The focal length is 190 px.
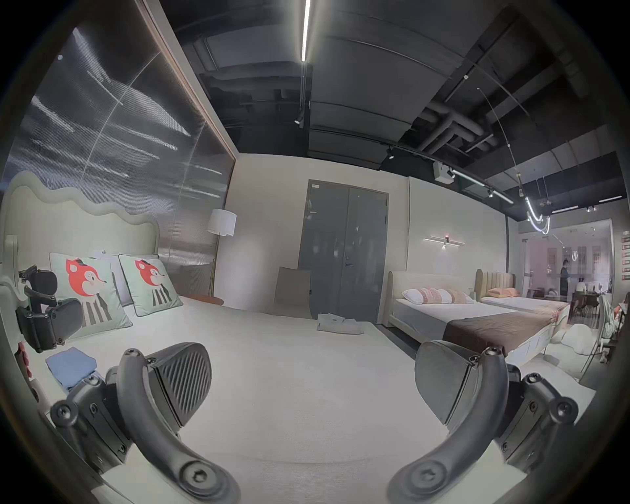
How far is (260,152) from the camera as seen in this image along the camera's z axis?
301.4cm

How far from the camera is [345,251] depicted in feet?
9.942

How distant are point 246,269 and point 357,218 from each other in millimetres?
2008

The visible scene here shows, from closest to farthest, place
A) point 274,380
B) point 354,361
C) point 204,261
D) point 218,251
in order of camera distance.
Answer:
point 274,380
point 354,361
point 204,261
point 218,251

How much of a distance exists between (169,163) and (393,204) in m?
3.401

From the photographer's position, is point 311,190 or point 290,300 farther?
point 311,190

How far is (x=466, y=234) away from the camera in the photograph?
320.6cm

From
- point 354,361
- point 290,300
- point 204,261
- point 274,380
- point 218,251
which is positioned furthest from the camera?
point 218,251

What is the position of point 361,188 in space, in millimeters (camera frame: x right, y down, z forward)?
(826, -1141, 3112)

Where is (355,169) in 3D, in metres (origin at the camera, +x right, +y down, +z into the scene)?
(0.728, -1.521, 3.121)

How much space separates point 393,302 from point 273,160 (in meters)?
3.174

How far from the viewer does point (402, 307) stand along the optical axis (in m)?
2.492

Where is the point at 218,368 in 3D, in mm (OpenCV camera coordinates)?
(-349, 419, 531)

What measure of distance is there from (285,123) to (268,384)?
12.972ft

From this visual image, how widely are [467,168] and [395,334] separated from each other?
4103 mm

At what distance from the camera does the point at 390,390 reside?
1.674 ft

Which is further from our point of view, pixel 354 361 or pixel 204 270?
pixel 204 270

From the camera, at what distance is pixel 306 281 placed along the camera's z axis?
2.088 metres

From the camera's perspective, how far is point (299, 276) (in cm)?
209.8

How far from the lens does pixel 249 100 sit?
2586mm

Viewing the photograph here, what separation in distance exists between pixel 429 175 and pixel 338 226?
2.373 m

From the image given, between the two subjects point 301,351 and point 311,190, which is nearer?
point 301,351

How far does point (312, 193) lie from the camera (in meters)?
3.033
